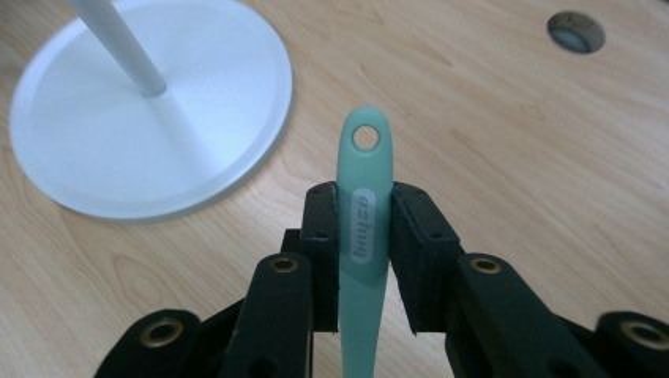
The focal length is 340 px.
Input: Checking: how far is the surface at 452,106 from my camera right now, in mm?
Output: ~269 millimetres
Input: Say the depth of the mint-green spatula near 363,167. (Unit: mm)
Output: ~97 millimetres
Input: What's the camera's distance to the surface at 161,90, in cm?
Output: ~25.5 centimetres
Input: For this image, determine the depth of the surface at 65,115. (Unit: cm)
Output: ~25.0 centimetres
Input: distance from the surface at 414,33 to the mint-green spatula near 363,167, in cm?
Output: ~24.6 centimetres
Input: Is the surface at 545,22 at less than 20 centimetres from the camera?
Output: no
